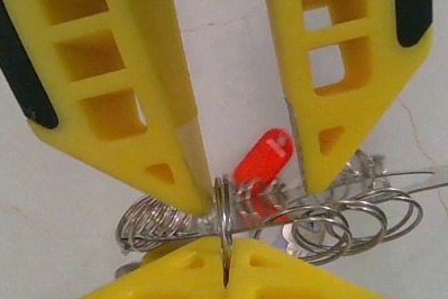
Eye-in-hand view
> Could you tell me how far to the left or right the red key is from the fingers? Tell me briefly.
Around 2.7 cm to the right.
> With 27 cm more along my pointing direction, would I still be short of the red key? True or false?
False
